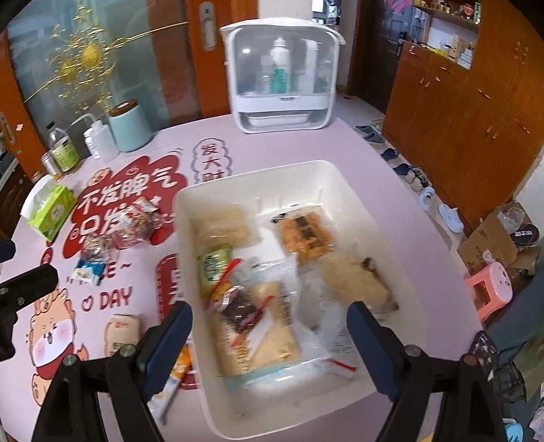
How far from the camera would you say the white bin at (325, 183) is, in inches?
14.4in
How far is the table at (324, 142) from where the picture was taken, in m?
0.541m
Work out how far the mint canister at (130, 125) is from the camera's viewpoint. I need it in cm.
48.5cm
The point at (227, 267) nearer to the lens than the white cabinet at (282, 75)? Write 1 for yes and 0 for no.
1
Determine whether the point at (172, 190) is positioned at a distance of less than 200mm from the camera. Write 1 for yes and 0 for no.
0
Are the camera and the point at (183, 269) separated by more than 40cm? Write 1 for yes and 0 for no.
0
